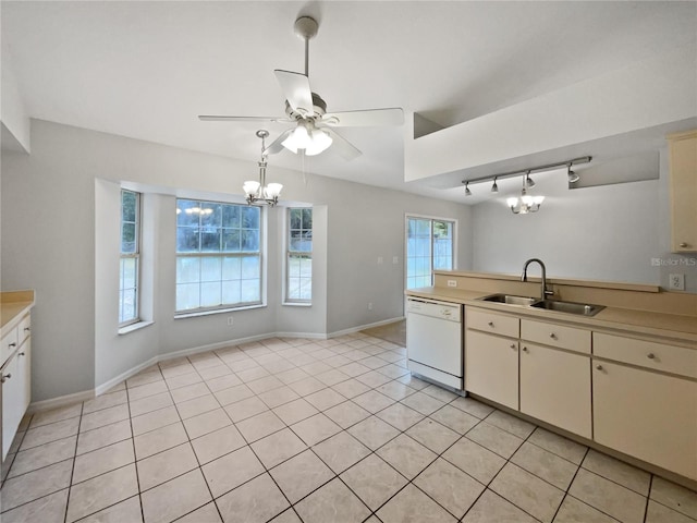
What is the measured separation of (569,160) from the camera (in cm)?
221

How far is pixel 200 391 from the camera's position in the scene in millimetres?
2742

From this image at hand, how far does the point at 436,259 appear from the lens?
649cm

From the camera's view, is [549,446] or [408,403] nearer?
[549,446]

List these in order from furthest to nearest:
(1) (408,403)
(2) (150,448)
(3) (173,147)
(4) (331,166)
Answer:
(4) (331,166)
(3) (173,147)
(1) (408,403)
(2) (150,448)

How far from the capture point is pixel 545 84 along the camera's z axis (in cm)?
206

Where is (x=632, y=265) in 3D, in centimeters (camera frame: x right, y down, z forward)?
(480, 6, 476)

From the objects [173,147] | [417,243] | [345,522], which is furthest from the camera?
[417,243]

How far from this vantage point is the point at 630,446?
5.71 ft

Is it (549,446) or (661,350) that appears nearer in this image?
(661,350)

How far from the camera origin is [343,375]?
3.08 metres

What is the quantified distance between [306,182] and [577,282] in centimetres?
334

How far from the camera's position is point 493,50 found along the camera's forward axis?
172 centimetres

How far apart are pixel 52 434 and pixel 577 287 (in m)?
4.30

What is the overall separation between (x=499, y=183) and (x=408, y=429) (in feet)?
15.8

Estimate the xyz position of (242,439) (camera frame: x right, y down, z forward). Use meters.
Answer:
(-0.77, 1.30, 2.05)

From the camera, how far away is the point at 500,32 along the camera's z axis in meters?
1.58

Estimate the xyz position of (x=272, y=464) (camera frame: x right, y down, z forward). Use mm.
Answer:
(-486, 1304, 1808)

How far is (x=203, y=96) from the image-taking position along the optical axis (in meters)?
2.20

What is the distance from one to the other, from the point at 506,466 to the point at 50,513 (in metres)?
2.57

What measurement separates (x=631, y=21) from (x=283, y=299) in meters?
4.31

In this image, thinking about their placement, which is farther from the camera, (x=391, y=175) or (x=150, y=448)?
(x=391, y=175)

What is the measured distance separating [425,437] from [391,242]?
3569 mm
